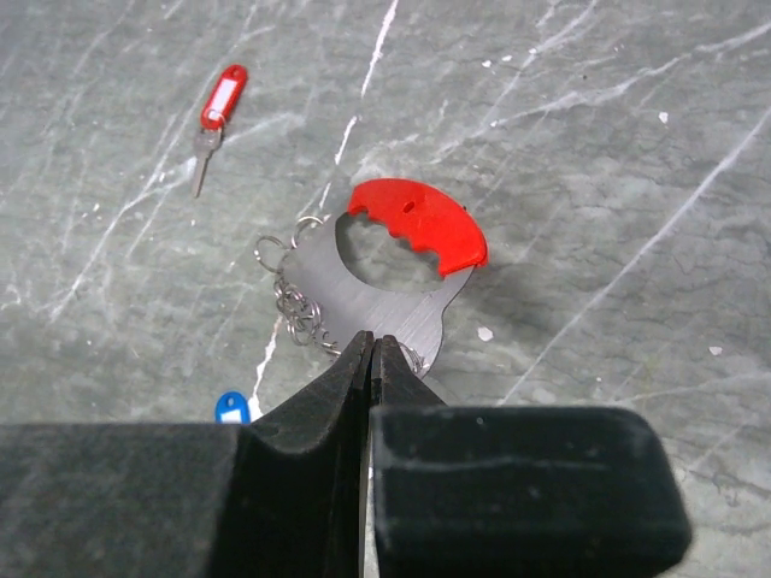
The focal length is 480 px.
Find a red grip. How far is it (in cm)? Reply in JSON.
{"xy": [416, 211], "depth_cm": 24.9}
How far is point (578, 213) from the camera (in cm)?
22.6
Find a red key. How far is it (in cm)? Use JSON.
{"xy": [223, 99], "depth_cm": 31.7}
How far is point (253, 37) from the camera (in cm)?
32.1
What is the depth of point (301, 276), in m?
0.278
